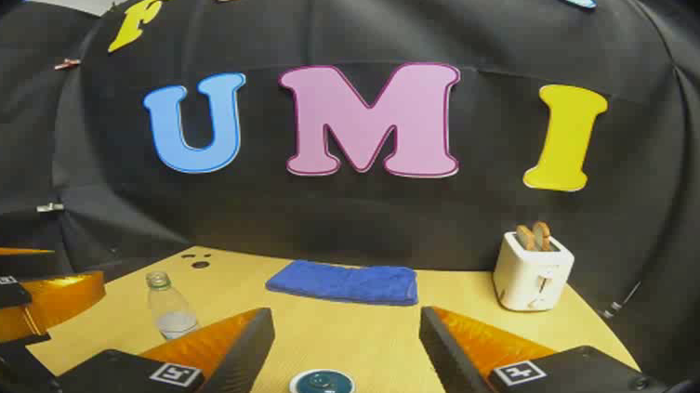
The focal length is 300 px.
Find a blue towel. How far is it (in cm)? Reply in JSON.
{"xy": [379, 284], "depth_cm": 70.0}
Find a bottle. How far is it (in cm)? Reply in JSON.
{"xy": [173, 317], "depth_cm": 31.3}
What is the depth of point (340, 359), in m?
0.45
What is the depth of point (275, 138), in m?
0.71
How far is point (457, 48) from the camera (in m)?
0.56
